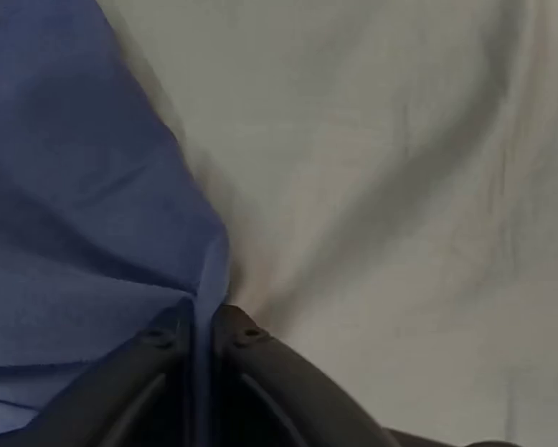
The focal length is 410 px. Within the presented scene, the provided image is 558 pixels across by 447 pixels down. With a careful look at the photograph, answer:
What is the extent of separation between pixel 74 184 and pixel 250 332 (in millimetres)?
77

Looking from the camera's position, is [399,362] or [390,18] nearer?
[399,362]

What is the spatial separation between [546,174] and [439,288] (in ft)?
0.221

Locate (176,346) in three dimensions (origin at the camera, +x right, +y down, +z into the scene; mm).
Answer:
(-22, 28, 87)

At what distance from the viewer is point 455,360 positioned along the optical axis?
12.5 cm

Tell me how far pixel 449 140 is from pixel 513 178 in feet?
0.099

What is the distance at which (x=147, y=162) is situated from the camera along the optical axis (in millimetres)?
128

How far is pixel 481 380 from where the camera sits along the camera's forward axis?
4.89 inches

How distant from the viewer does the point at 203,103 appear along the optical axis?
0.441 ft

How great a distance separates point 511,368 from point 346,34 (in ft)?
0.450

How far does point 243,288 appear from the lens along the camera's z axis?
12.3 cm

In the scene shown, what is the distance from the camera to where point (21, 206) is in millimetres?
121

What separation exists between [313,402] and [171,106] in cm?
10.5

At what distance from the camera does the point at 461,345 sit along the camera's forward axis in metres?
0.126

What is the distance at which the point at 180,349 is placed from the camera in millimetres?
87

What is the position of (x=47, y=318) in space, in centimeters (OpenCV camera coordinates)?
(-7.0, 3.3, 11.3)

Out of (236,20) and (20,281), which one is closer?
(20,281)

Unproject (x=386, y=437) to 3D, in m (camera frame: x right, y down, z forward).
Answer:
(0.020, 0.038, 0.066)

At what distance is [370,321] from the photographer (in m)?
0.125

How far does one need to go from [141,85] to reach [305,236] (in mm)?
78

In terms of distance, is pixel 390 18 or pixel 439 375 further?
pixel 390 18
